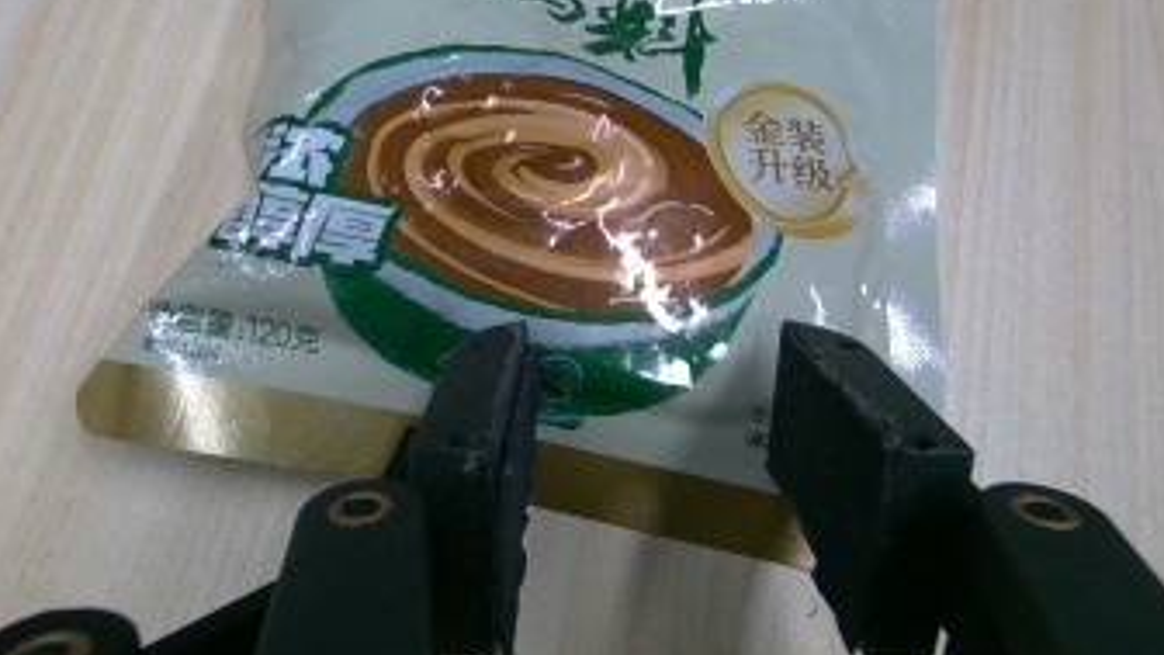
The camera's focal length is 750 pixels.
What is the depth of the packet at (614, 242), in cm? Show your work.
Physical size ≈ 11.4 cm
Opposite edges: (206, 242), (933, 242)
Apparent size = 933 − 206 = 727 px
Distance = focal length × physical size / apparent size = 750 × 11.4 / 727 = 11.8 cm
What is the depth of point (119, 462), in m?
0.112
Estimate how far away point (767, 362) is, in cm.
11.1
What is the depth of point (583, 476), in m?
0.110
